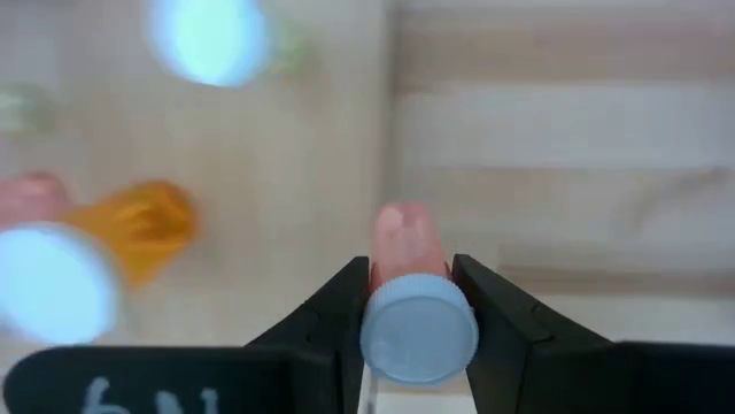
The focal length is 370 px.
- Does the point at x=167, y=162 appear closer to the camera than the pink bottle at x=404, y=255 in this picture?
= no
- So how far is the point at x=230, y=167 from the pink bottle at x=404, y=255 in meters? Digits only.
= 0.121
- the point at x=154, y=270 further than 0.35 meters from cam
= no
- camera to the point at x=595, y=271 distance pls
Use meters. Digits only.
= 0.236
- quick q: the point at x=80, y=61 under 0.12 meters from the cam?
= no
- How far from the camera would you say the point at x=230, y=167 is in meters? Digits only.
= 0.180
